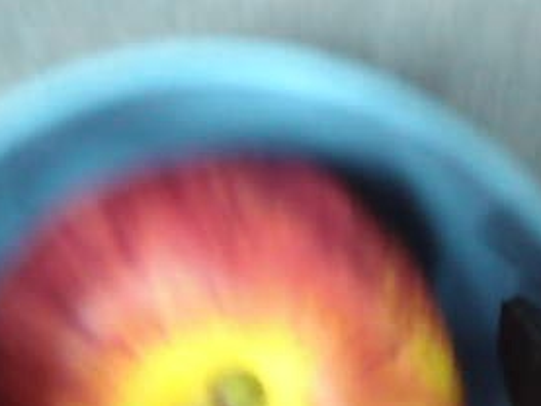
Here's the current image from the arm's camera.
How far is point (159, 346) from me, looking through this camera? 4.4in
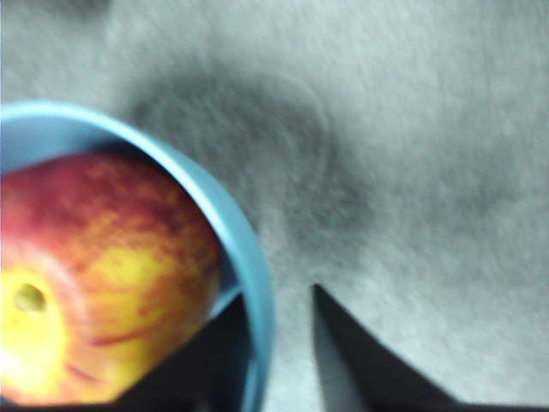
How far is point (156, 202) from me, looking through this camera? 4.2in
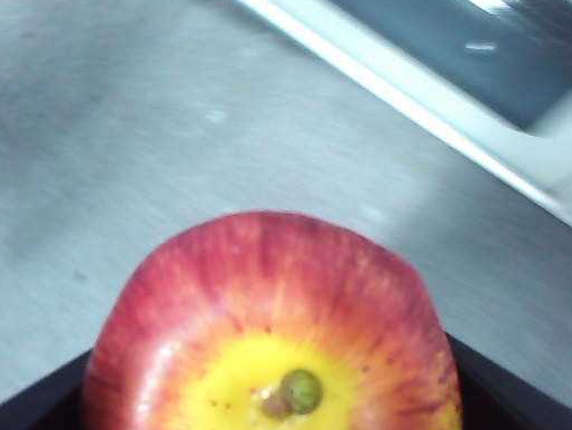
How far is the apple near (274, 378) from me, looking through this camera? 3.0in
